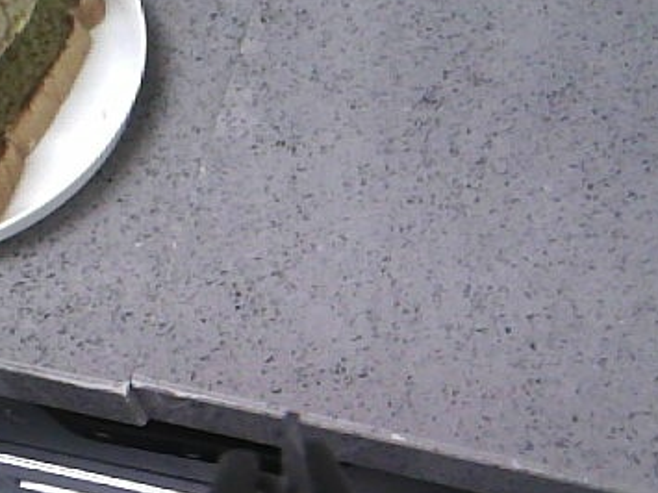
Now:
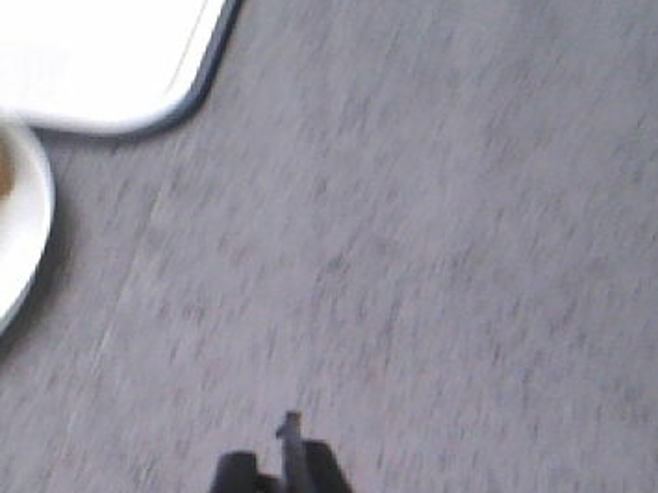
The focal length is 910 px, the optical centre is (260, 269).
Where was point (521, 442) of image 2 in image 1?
[607, 276]
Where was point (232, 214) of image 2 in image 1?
[325, 45]
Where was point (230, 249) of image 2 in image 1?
[323, 81]
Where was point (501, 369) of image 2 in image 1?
[591, 205]
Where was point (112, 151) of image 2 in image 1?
out of view
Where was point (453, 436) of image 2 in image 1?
[539, 269]
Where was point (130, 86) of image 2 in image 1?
out of view
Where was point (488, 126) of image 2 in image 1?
out of view
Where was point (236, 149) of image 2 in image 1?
out of view
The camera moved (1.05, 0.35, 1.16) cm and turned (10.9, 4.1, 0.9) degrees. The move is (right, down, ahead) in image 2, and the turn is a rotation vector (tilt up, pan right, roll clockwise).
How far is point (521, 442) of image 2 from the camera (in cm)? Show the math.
Same point in image 1: (607, 276)
Lens distortion: small
Corrected for the turn = (607, 276) rotated by (-10.9, -4.1, -0.9) degrees = (541, 444)
Shift in x = 541 − 521 = 20 px
Pixels from centre = 541 − 260 = 281 px
Depth = (focal length × move right − pixels from centre × move ahead) ÷ shift = (910 × 1.05 − 281 × 1.16) ÷ 20 = (955.5 − 325.96) ÷ 20 = 629.54 ÷ 20 = 31.5 cm
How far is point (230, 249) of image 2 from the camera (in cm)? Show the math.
Same point in image 1: (323, 81)
Lens distortion: small
Corrected for the turn = (323, 81) rotated by (-10.9, -4.1, -0.9) degrees = (255, 257)
Shift in x = 255 − 230 = 25 px
Pixels from centre = 255 − 260 = -5 px
Depth = (focal length × move right − pixels from centre × move ahead) ÷ shift = (910 × 1.05 − (-5) × 1.16) ÷ 25 = (955.5 − (-5.8)) ÷ 25 = 961.3 ÷ 25 = 38.5 cm
